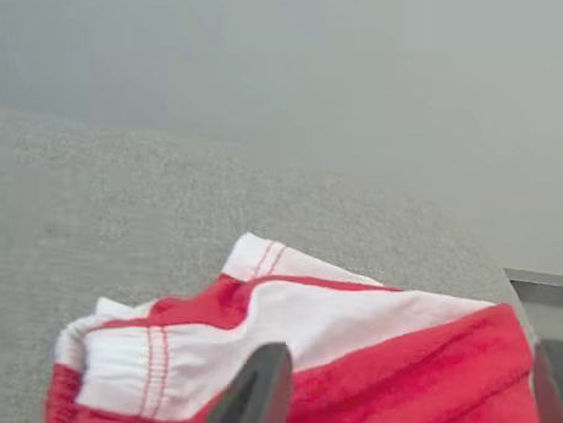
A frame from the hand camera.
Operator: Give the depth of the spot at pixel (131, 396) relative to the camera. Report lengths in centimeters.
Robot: Around 13.4 centimeters.
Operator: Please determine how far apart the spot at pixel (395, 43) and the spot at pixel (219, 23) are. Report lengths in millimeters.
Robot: Around 160 millimeters.
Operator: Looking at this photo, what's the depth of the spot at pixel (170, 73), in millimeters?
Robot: Around 608 millimeters.
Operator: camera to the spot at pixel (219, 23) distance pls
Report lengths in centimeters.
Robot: Around 58.0 centimeters.
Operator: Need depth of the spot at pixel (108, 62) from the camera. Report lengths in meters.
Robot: Around 0.600 meters.
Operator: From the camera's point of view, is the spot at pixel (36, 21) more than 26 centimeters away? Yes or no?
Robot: Yes.
